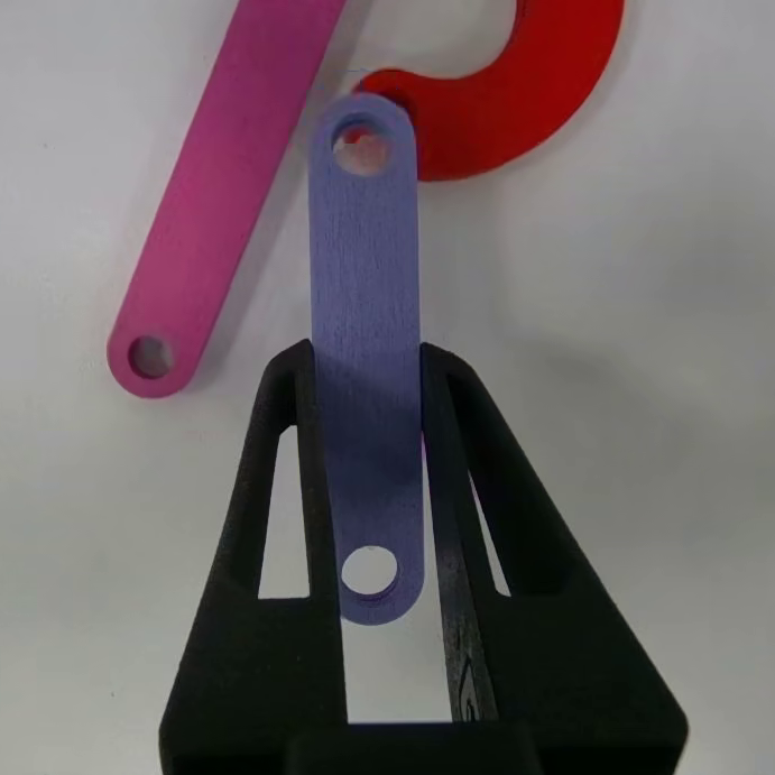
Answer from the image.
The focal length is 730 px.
Query: To slide the pink strip seen at [223, 191] toward the short purple plastic strip seen at [365, 282], which way should I push it, right or left, from the camera's view?
Result: right
Query: From the camera's view, which side of the pink strip seen at [223, 191] should you push, left or right, to slide it away from the short purple plastic strip seen at [365, 282]?
Result: right
